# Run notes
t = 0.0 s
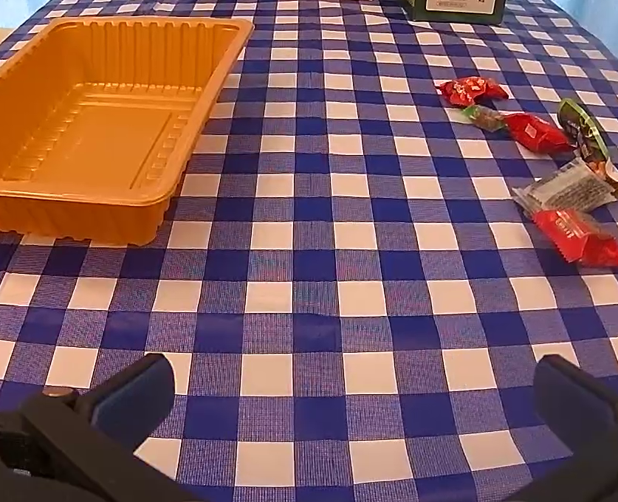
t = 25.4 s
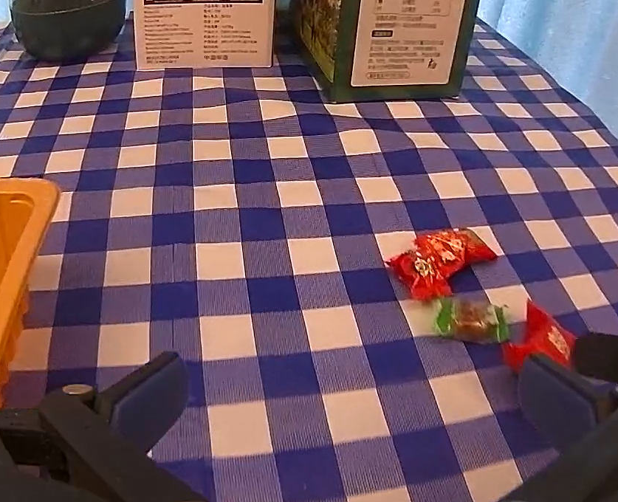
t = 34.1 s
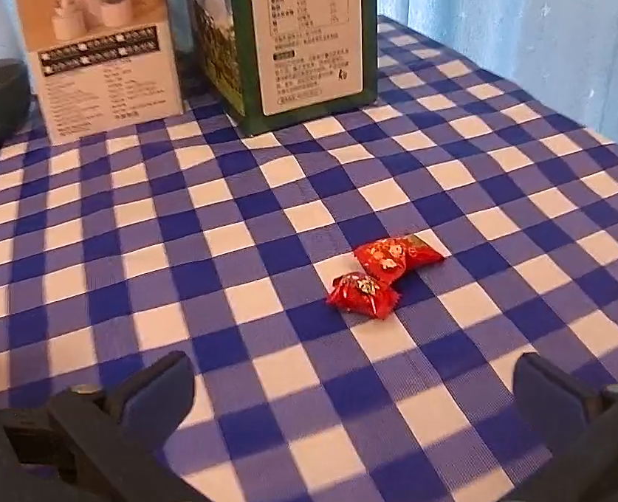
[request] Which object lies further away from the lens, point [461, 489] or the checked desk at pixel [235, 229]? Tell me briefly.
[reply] It's the checked desk at pixel [235, 229].
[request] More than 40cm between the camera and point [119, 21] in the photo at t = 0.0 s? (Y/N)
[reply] Y
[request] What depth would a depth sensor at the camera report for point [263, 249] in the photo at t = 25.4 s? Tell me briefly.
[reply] Depth: 32.9cm.
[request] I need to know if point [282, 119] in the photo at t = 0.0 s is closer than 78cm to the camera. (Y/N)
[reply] Y
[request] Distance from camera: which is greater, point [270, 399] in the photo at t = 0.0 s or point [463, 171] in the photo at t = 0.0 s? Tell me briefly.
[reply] Point [463, 171] in the photo at t = 0.0 s is the more distant one.
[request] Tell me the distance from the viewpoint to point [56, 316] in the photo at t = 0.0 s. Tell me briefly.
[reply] Looks like 31.3cm.
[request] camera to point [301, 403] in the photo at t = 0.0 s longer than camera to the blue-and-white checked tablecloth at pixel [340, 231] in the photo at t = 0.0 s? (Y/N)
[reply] N
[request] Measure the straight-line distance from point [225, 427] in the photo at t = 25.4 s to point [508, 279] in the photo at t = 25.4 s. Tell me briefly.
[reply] About 19.3cm apart.
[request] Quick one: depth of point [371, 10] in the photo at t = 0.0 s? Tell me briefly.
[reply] Estimated at 67.1cm.
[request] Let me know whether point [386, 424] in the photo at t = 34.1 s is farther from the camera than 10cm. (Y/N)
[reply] Y
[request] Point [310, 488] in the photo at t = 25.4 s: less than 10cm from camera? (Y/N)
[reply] N
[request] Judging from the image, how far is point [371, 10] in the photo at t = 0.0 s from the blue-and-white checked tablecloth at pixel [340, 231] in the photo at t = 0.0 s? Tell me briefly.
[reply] My estimate is 42.8cm.
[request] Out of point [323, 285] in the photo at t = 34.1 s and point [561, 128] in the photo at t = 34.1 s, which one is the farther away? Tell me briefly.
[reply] It would be point [561, 128] in the photo at t = 34.1 s.
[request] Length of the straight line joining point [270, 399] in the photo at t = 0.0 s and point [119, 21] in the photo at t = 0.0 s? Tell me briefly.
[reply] Approximately 39.6cm.
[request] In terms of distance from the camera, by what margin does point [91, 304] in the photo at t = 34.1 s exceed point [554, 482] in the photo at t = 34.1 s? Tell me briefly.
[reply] Close to 25.2cm.
